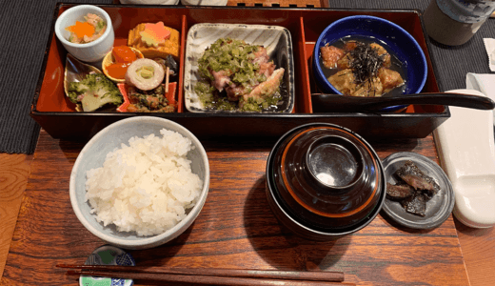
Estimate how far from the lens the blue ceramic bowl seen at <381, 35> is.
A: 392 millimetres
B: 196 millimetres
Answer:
A
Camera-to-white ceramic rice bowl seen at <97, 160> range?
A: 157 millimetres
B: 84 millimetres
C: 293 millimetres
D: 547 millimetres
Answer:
C
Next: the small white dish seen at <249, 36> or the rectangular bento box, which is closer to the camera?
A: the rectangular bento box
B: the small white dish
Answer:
A
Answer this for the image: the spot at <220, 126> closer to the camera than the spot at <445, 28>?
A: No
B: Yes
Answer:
B
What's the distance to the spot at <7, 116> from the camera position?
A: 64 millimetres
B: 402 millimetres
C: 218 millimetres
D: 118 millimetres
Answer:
B
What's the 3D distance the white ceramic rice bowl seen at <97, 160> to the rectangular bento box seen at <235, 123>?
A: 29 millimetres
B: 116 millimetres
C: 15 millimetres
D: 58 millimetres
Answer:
B
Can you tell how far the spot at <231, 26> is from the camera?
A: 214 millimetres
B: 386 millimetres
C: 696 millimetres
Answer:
B
